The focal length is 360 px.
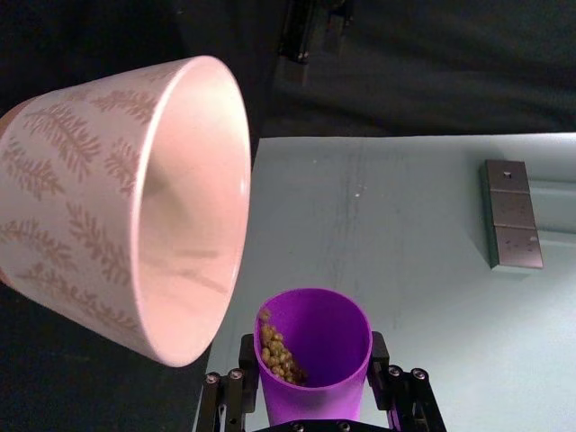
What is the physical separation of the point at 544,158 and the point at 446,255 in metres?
0.367

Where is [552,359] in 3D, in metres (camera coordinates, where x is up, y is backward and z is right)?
(-0.269, -0.661, 0.498)

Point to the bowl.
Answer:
[145, 207]

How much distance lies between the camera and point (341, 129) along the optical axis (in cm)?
81.6

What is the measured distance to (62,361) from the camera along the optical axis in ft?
0.616

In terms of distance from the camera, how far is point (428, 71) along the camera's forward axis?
0.796 m

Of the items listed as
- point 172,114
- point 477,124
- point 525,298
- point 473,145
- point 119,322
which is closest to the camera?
point 119,322

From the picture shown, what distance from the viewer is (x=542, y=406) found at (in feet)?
2.061

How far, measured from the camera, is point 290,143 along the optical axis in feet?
3.037

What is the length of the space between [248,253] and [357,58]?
19.91 inches

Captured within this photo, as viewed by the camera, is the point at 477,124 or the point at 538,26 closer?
the point at 538,26

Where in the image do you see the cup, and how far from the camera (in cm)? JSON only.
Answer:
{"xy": [314, 354], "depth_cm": 17.4}

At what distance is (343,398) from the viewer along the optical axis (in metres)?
0.138

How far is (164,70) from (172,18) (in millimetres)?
177

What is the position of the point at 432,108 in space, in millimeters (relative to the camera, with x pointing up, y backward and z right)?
(254, -828, 340)

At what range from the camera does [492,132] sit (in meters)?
0.824

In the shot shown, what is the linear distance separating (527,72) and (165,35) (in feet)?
2.651

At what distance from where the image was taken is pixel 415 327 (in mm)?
701

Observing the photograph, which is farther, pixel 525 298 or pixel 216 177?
pixel 525 298
